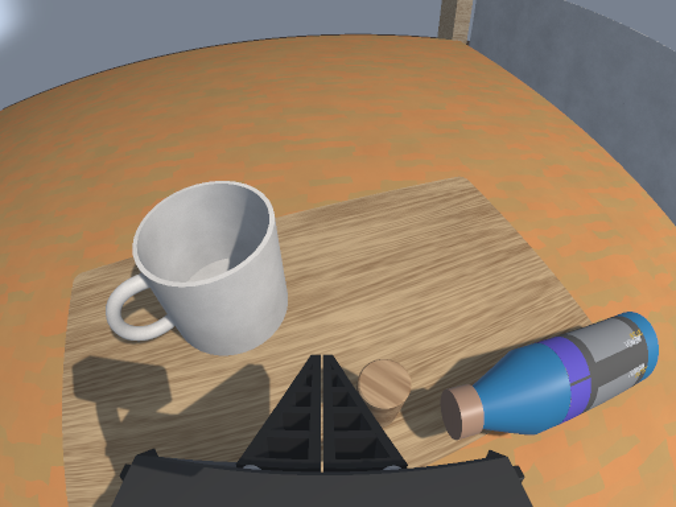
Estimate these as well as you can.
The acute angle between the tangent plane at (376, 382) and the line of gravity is 90 degrees.
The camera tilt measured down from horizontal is 48 degrees.
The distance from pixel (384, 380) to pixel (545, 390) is 8.8 centimeters.
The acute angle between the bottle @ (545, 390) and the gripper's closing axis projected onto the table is 9 degrees.
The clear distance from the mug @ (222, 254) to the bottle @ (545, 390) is 11.6 centimeters.
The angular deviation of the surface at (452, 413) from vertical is 0 degrees.
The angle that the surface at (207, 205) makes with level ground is 90 degrees.
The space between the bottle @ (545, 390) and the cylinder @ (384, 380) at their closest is 2.2 centimeters.
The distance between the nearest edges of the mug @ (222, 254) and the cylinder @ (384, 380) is 7.2 centimeters.
